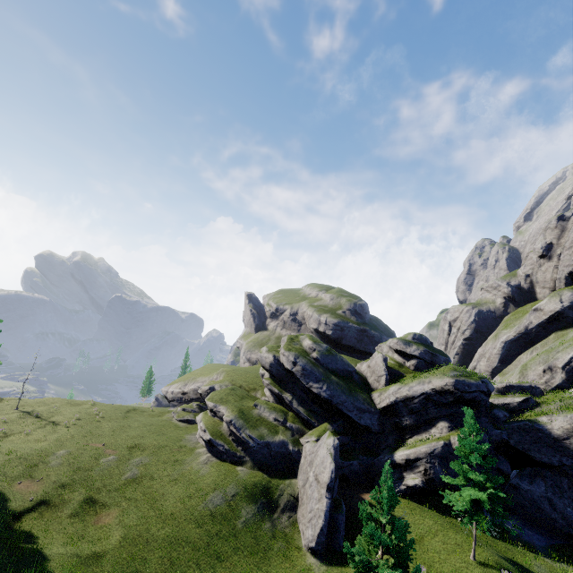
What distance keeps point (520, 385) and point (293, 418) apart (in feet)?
91.1

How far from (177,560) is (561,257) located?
79751 millimetres

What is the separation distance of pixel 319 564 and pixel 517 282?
69.4 m

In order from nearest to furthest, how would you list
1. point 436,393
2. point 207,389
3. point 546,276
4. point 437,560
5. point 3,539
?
point 3,539
point 437,560
point 436,393
point 207,389
point 546,276

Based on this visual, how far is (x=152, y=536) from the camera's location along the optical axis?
23078 millimetres

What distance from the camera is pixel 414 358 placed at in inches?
1580

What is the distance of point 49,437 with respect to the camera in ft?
108

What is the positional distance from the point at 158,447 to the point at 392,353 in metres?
33.9

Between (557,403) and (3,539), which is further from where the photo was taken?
(557,403)

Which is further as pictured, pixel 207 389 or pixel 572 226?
pixel 572 226

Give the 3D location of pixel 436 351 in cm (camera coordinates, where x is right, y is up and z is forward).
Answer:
(2167, -938, 4141)

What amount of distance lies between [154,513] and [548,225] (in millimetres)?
88591

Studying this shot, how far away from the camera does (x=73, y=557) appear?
771 inches

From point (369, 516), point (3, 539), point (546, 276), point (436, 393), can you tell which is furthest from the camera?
point (546, 276)

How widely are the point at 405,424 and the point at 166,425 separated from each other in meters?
32.0

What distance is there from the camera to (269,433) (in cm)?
3416

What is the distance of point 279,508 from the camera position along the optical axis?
28516 mm

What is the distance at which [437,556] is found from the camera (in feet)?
72.0

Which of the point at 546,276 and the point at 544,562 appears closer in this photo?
the point at 544,562

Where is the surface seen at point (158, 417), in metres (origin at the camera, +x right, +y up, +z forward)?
(-19.73, -20.29, 44.31)

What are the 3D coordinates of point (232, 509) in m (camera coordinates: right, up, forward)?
(-5.01, -20.65, 26.48)

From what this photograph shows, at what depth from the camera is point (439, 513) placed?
2694 cm

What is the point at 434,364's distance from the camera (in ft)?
132
